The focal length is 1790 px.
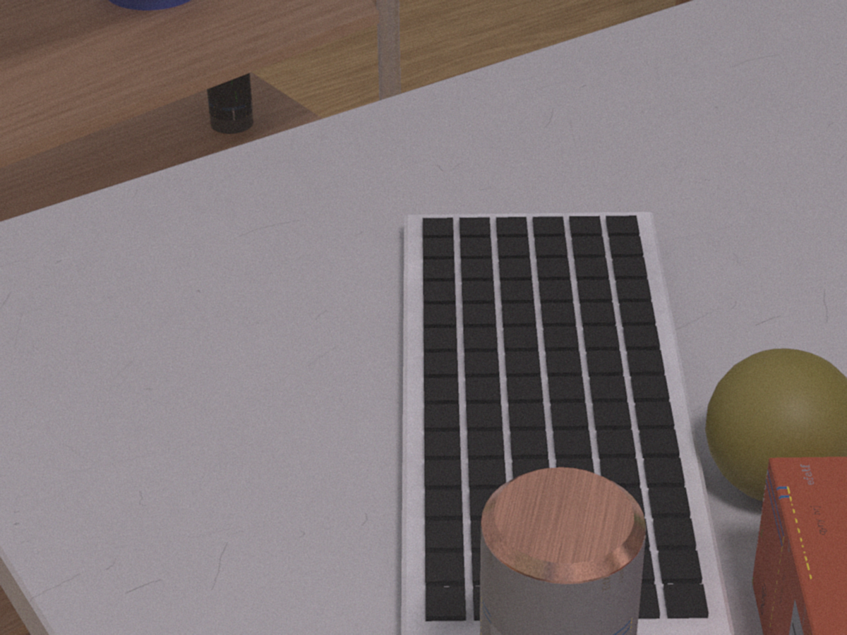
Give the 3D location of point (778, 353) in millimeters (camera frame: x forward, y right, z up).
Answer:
(752, 149, -15)

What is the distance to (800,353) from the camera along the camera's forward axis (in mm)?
753

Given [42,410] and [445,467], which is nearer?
[445,467]

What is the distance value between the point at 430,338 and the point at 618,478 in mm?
128

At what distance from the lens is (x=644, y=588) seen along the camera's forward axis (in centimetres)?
71.0

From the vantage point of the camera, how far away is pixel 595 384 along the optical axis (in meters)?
0.813

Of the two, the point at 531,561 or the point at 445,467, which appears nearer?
the point at 531,561

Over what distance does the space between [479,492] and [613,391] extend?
0.091 metres

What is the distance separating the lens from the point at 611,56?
3.600 feet

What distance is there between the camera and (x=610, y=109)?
1.046 metres

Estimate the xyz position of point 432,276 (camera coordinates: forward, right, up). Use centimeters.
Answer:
(88.2, 0.4, 2.0)

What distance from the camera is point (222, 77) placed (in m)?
1.522

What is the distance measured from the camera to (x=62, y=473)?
0.794m

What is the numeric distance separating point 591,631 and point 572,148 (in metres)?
0.483

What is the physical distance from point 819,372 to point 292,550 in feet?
0.763

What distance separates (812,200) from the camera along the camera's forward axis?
965mm

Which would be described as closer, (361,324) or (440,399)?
(440,399)
